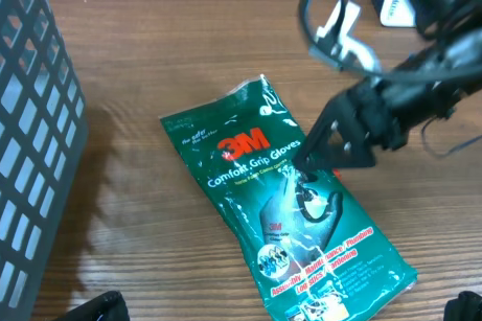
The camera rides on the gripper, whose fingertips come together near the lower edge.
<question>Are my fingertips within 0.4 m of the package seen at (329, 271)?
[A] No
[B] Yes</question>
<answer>B</answer>
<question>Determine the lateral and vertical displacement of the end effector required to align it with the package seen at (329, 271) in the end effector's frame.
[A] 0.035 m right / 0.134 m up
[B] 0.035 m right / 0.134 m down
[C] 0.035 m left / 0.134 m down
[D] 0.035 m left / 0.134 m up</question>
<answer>B</answer>
